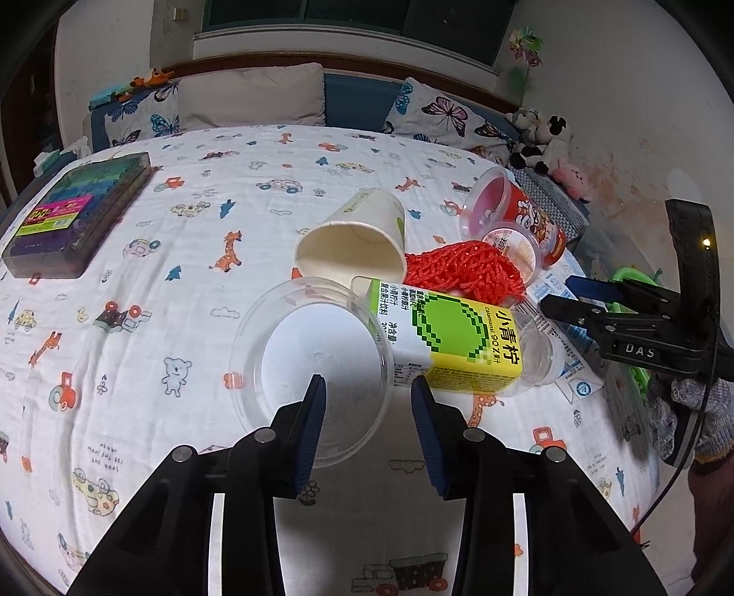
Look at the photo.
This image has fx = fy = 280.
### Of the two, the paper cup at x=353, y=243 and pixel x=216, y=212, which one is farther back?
pixel x=216, y=212

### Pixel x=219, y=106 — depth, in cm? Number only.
73.3

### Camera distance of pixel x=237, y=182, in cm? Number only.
28.6

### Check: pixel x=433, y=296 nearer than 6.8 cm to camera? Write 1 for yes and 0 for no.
0

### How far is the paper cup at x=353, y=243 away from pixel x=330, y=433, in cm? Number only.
11.3

